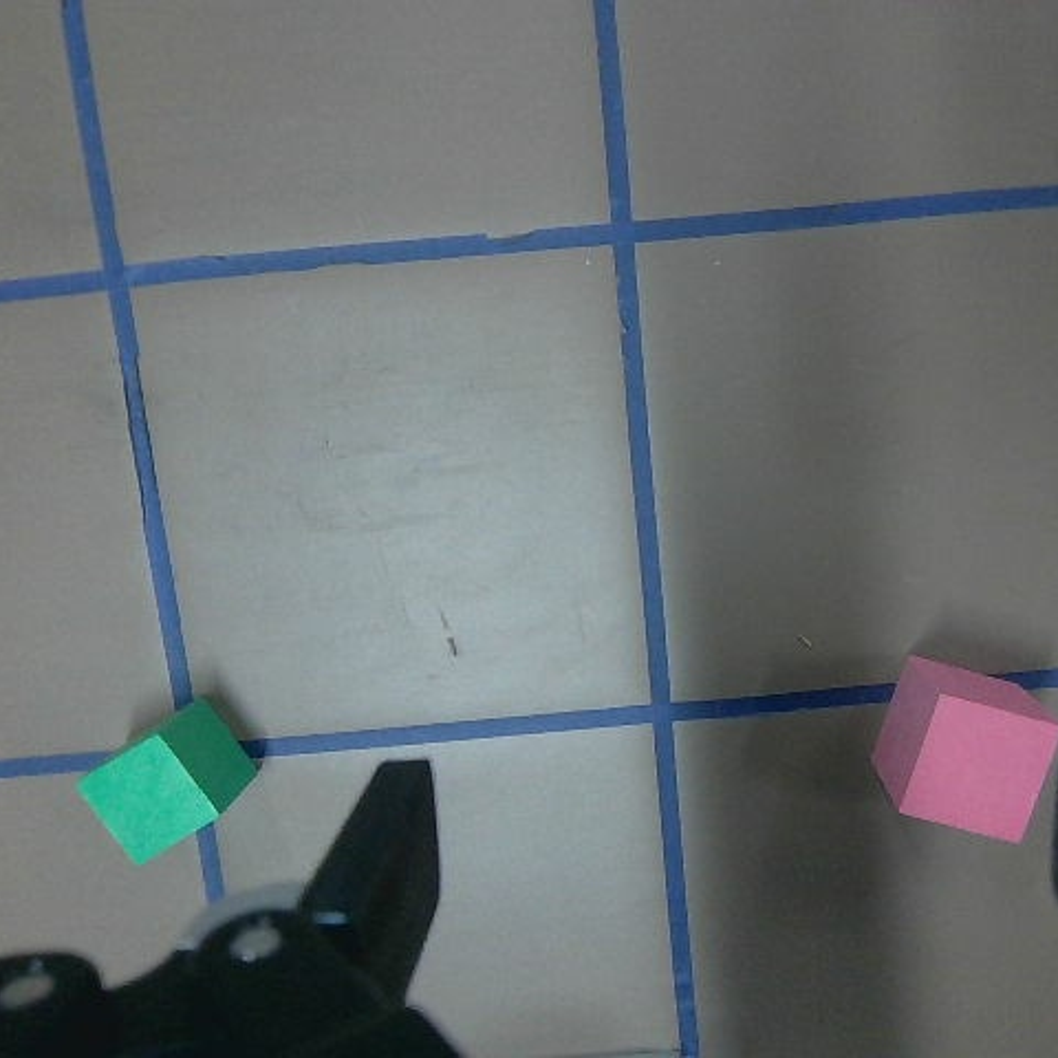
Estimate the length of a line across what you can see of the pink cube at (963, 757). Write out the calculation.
Actual span ≈ 7.4 cm
Endpoints: (942, 822), (990, 678)
Apparent span = √((990 − 942)² + (822 − 678)²) = 152 px
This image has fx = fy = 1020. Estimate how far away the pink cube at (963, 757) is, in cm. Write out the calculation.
Distance = focal length × actual span / apparent span = 1020 × 7.4 / 152 = 49.7 cm
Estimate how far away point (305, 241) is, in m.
0.486
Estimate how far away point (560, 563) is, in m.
0.510
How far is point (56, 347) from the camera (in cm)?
49.2
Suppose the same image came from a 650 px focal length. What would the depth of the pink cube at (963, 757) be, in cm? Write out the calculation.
Distance = focal length × actual span / apparent span = 650 × 7.4 / 152 = 31.6 cm
